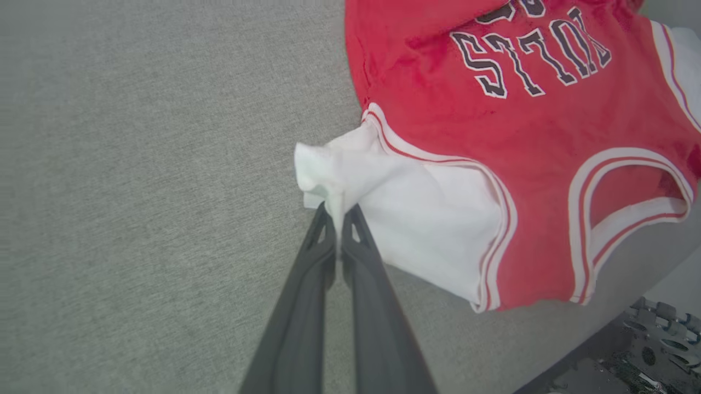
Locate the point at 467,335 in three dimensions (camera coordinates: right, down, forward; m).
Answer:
(0.074, 0.093, 0.166)

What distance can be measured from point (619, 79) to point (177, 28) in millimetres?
375

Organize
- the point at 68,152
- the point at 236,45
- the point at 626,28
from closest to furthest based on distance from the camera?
the point at 68,152, the point at 236,45, the point at 626,28

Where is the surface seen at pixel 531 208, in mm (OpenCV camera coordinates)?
(123, 15, 181)

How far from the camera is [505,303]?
0.162 m

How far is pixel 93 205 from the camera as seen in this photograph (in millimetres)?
156

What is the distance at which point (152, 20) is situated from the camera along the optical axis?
212 millimetres

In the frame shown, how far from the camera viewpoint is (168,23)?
0.211 metres

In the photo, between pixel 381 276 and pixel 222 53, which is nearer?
pixel 381 276

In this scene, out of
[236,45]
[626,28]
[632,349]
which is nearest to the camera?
[236,45]

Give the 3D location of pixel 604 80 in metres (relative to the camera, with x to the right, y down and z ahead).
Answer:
(0.218, -0.091, 0.221)

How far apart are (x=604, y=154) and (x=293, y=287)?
0.836 feet

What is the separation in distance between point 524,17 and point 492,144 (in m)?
0.144

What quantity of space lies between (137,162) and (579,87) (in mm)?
331

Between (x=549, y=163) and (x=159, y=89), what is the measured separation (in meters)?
0.285

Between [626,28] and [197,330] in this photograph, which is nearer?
[197,330]

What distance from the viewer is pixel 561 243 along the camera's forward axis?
6.85 inches

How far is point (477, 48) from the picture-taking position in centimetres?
21.5

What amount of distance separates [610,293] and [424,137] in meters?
0.190

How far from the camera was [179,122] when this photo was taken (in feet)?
0.584

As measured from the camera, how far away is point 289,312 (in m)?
0.060

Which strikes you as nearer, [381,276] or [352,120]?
[381,276]

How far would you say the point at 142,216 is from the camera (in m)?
0.156
